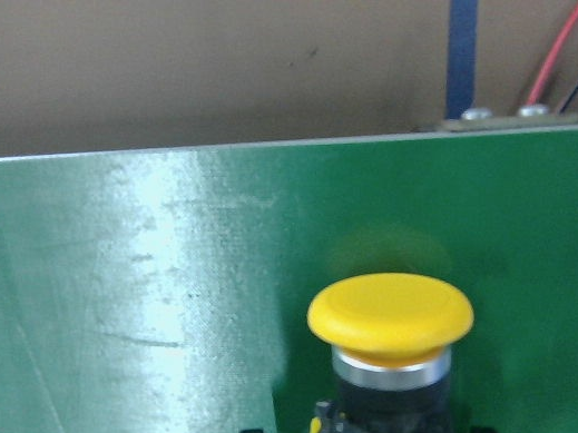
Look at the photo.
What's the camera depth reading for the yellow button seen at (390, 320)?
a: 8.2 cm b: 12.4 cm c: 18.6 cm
b

